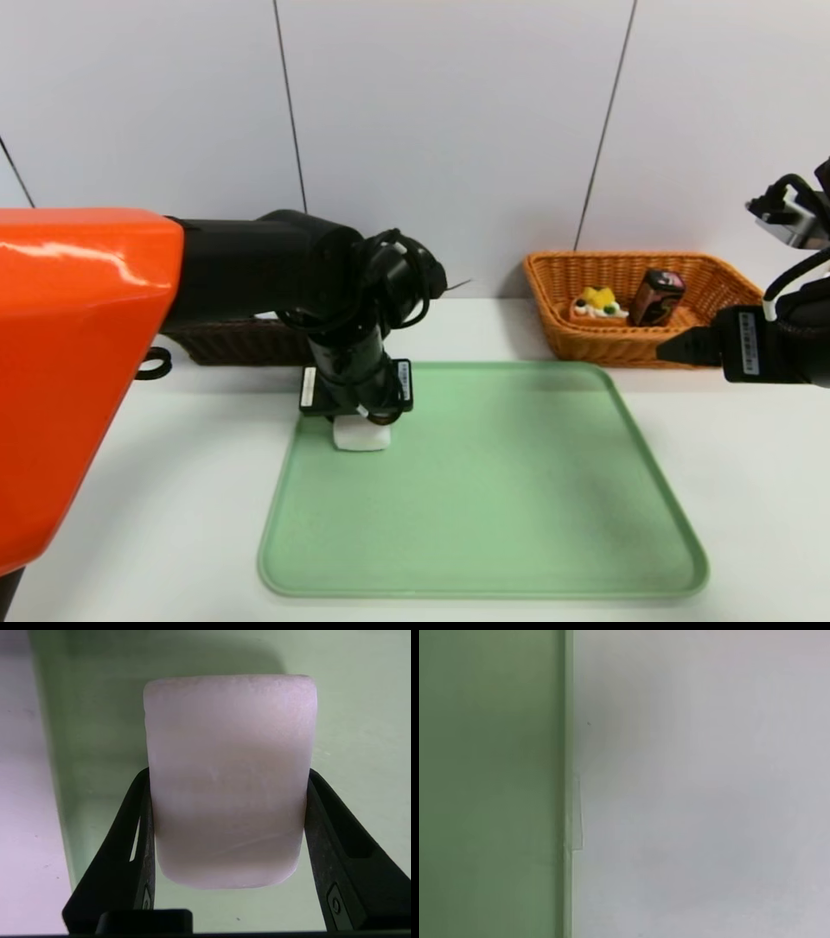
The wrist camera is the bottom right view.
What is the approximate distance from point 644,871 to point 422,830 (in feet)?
0.307

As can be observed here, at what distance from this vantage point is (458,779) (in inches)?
10.79

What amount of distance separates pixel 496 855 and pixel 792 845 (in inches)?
4.80

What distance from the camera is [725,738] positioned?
0.934 ft

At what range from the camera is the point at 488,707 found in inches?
10.97

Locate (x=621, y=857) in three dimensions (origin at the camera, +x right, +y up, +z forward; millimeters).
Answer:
(-2, -31, 276)

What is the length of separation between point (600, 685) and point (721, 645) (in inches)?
2.13

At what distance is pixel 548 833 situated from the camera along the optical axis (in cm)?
27.4

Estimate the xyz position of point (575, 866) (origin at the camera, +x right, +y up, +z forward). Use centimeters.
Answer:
(-2.1, -3.4, 27.4)

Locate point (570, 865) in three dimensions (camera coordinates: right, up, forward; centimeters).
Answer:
(-2.3, -3.3, 27.3)

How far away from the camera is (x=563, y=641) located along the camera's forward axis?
0.284 meters

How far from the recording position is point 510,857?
27.2 centimetres

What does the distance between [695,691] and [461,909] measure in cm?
13.4

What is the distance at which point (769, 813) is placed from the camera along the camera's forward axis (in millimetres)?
282

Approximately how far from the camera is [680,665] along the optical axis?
28.8 centimetres

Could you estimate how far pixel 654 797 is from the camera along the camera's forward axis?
0.917 ft
